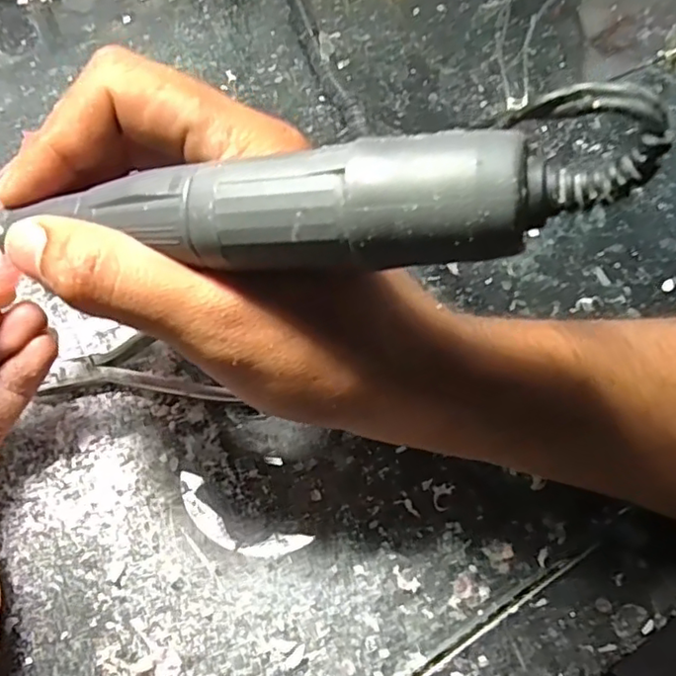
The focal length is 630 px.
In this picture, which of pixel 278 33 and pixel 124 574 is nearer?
pixel 124 574

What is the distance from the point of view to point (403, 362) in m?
0.18

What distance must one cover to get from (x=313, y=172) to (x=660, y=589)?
19.1cm

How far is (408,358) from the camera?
0.18 m

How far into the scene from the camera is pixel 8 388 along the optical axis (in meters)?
0.21

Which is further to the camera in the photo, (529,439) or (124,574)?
(124,574)

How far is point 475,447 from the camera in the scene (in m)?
0.20

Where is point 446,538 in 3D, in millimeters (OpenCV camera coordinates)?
(39, 73, 230)

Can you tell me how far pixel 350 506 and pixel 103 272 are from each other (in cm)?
13.5

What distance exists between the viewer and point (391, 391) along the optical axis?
17.9 cm

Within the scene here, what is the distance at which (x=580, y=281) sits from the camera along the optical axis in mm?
288

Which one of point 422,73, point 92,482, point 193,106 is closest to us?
point 193,106

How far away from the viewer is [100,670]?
0.684ft

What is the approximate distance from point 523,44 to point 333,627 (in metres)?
0.33

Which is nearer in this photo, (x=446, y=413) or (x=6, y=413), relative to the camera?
(x=446, y=413)

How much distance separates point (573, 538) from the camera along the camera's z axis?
23.2 centimetres

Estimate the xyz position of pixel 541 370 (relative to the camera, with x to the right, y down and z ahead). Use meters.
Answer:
(0.058, 0.009, 0.182)

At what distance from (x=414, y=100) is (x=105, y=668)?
30.7 cm

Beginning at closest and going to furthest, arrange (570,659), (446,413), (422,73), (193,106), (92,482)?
1. (193,106)
2. (446,413)
3. (570,659)
4. (92,482)
5. (422,73)

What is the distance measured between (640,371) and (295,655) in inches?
5.65

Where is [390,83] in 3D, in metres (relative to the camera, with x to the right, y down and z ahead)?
(0.029, -0.143, 0.358)

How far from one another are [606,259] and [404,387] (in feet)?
0.53

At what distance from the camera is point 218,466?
245mm
